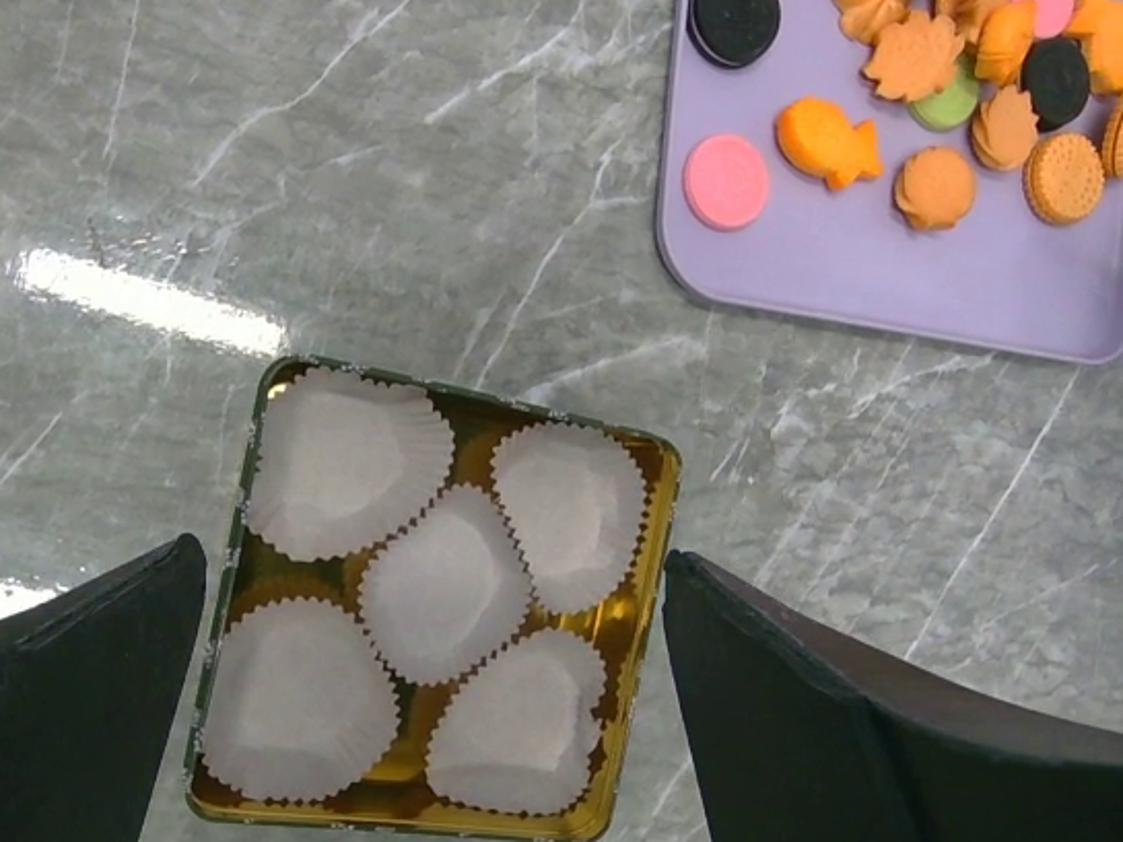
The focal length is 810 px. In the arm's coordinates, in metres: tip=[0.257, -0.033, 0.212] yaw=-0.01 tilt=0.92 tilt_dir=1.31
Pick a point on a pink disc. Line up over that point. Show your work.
Pink disc: pixel (724, 180)
Where the gripper would land: (314, 511)
Offset right in the picture: about 0.191 m
Offset up in the picture: about 0.155 m
Picture right, in the arm's axes = (cos(yaw), sin(yaw)) = (cos(-0.01), sin(-0.01)) = (1.000, -0.010)
Picture up, in the arm's axes = (-sin(yaw), cos(yaw)) = (0.010, 1.000)
Move = offset right * picture right + offset up * picture up = 0.191 * (1.000, -0.010) + 0.155 * (0.010, 1.000) = (0.193, 0.153) m
New position = tip + move = (0.257, -0.033) + (0.193, 0.153) = (0.450, 0.120) m
Distance to move = sqrt(0.193^2 + 0.153^2) = 0.246 m
Lined up before moving (within 0.02 m)? 0.246 >= 0.02, so no
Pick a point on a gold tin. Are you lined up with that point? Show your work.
Gold tin: pixel (394, 797)
Where the gripper would land: (314, 511)
Offset right in the picture: about 0.033 m
Offset up in the picture: about -0.120 m
Picture right, in the arm's axes = (cos(yaw), sin(yaw)) = (cos(-0.01), sin(-0.01)) = (1.000, -0.010)
Picture up, in the arm's axes = (-sin(yaw), cos(yaw)) = (0.010, 1.000)
Move = offset right * picture right + offset up * picture up = 0.033 * (1.000, -0.010) + (-0.120) * (0.010, 1.000) = (0.032, -0.120) m
New position = tip + move = (0.257, -0.033) + (0.032, -0.120) = (0.289, -0.153) m
Distance to move = sqrt(0.032^2 + (-0.120)^2) = 0.124 m
Lined up (within 0.02 m)? 0.124 >= 0.02, so no
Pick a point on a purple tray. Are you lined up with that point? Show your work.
Purple tray: pixel (1004, 283)
Where the gripper would land: (314, 511)
Offset right in the picture: about 0.375 m
Offset up in the picture: about 0.122 m
Picture right, in the arm's axes = (cos(yaw), sin(yaw)) = (cos(-0.01), sin(-0.01)) = (1.000, -0.010)
Picture up, in the arm's axes = (-sin(yaw), cos(yaw)) = (0.010, 1.000)
Move = offset right * picture right + offset up * picture up = 0.375 * (1.000, -0.010) + 0.122 * (0.010, 1.000) = (0.376, 0.118) m
New position = tip + move = (0.257, -0.033) + (0.376, 0.118) = (0.633, 0.085) m
Distance to move = sqrt(0.376^2 + 0.118^2) = 0.394 m
Lined up (within 0.02 m)? 0.394 >= 0.02, so no
